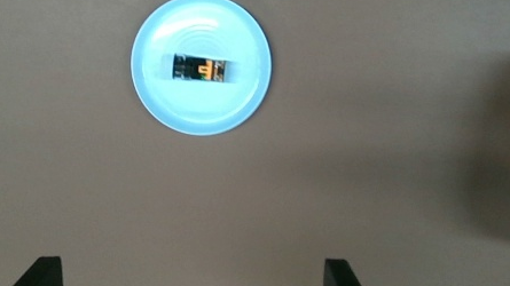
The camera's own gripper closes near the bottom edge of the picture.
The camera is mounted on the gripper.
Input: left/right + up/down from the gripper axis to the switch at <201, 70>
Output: left: 0.017 m and up: 0.085 m
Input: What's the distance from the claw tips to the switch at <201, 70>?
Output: 0.435 m
